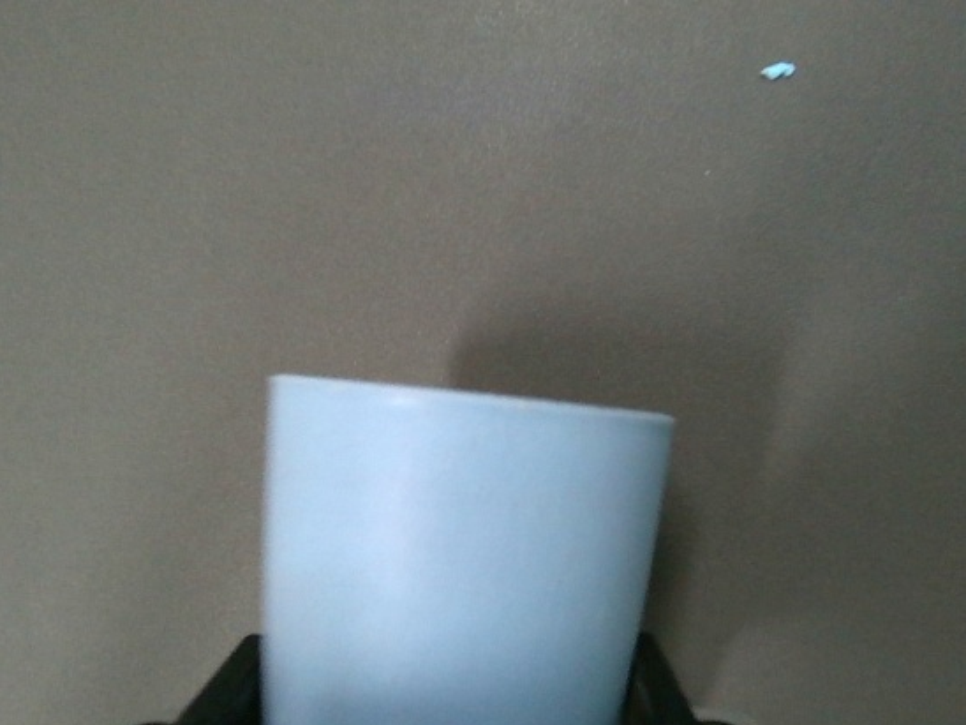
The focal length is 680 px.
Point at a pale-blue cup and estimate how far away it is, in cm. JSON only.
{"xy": [459, 537], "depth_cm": 9.4}
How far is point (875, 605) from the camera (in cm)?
17.1
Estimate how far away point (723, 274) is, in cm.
17.3
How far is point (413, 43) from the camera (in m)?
0.186
